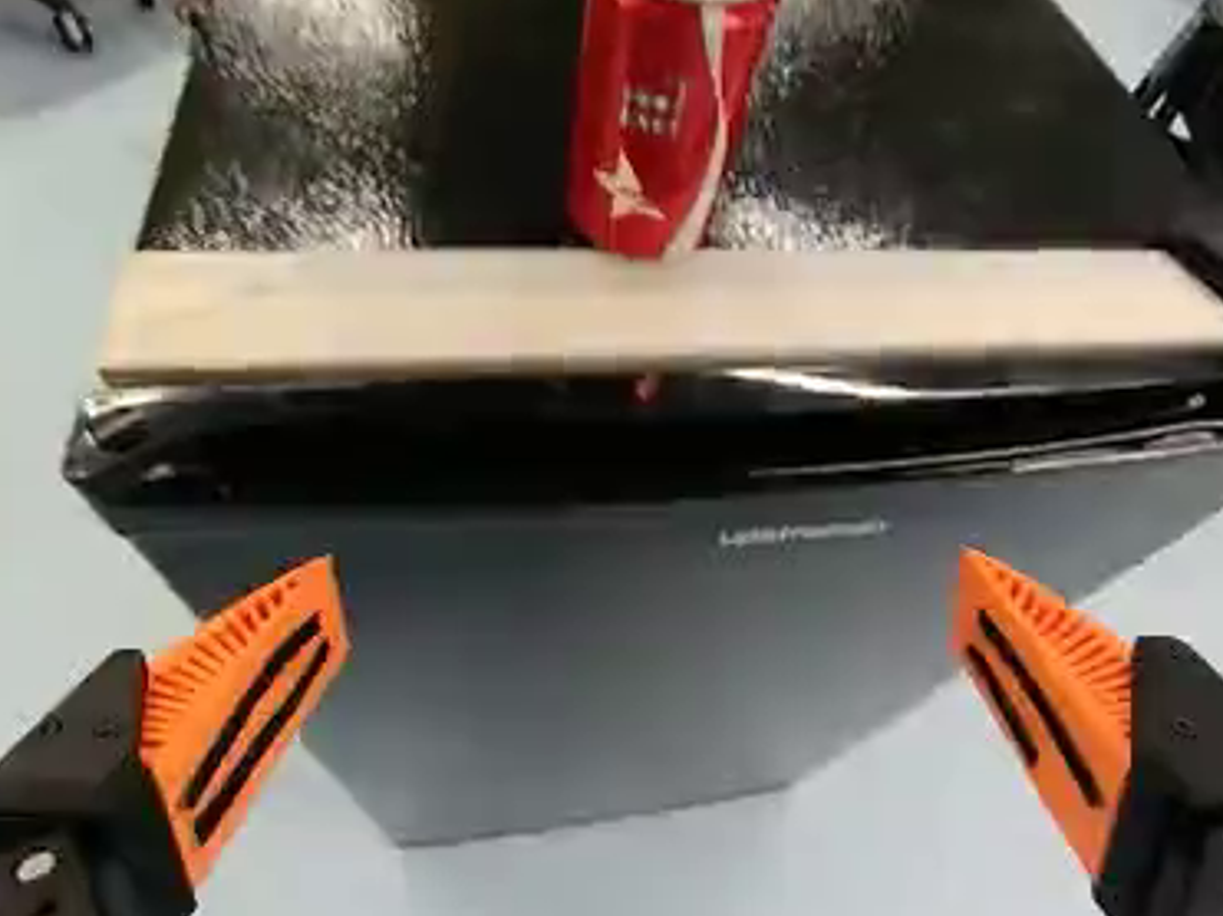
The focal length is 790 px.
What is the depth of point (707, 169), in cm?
26.9
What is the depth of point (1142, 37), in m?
2.34
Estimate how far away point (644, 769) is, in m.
0.67
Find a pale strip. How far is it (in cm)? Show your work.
Position in the image: (980, 311)
Edges: (112, 318), (1202, 286)
Span in pixels = √((1202 − 112)² + (318 − 286)²) = 1090 px
Physical span ≈ 42.0 cm
Depth = focal length × physical span ÷ span in pixels = 790 × 42.0 ÷ 1090 = 30.4 cm
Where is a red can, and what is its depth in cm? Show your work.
Position in the image: (667, 113)
Edges: (577, 64), (753, 89)
Span in pixels = √((753 − 577)² + (89 − 64)²) = 178 px
Physical span ≈ 5.6 cm
Depth = focal length × physical span ÷ span in pixels = 790 × 5.6 ÷ 178 = 24.9 cm
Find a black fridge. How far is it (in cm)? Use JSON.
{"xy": [588, 621], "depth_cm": 35.7}
